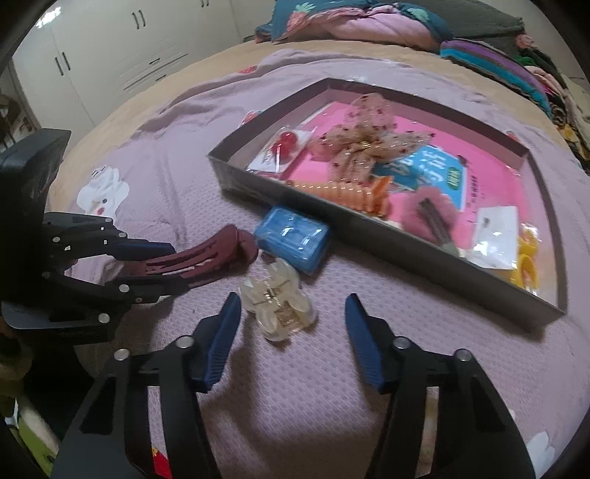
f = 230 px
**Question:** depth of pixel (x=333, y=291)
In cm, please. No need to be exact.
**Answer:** Around 14 centimetres.

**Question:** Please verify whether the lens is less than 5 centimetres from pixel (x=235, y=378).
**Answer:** No

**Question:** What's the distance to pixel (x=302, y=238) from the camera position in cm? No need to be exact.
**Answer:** Estimated at 13 centimetres.

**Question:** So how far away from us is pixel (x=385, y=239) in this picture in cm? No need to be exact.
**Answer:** It's roughly 12 centimetres from the lens.

